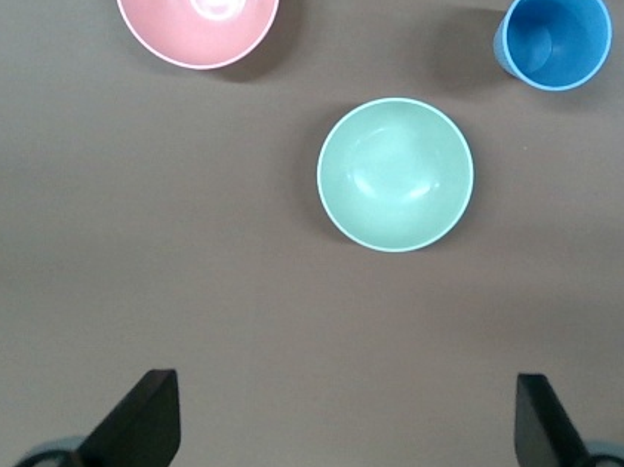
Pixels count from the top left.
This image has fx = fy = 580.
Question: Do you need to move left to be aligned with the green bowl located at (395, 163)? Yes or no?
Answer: No.

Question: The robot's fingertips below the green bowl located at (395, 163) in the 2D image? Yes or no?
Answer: Yes.

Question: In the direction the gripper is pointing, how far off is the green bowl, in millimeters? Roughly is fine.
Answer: 387 mm.

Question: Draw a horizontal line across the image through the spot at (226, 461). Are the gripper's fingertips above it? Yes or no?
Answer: Yes.

